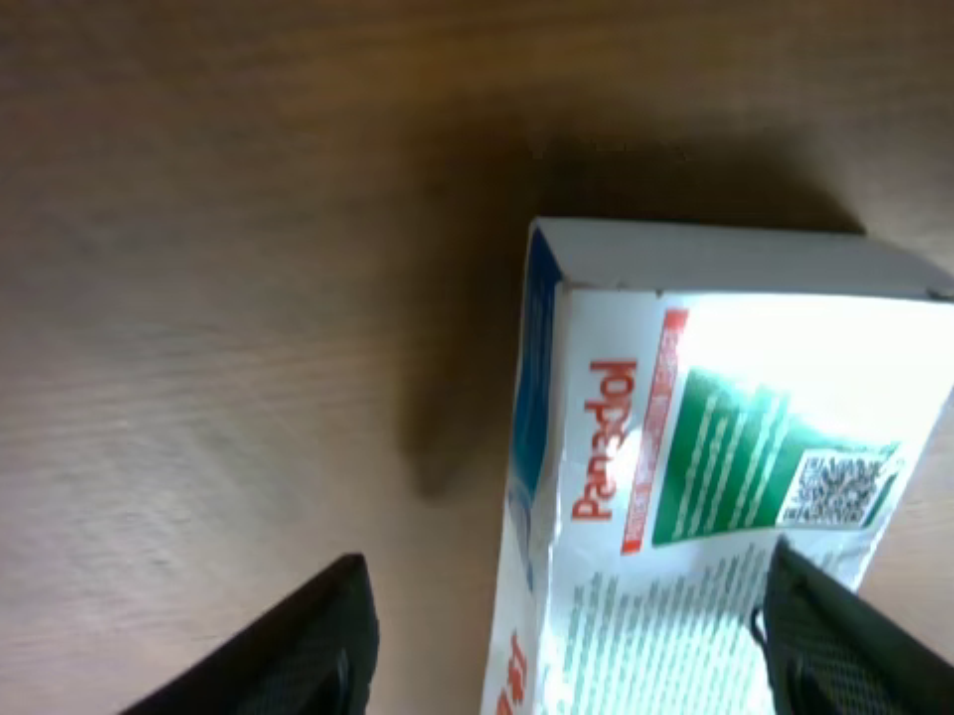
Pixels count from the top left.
Query: From the camera's perspective on the wrist, up or down to point at the white-and-green Panadol carton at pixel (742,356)?
Result: It's up.
Query: do i go right to grab the white-and-green Panadol carton?
Result: yep
Query: Along the viewing direction, how far away is the white-and-green Panadol carton? Round it.
Result: Around 3 inches.
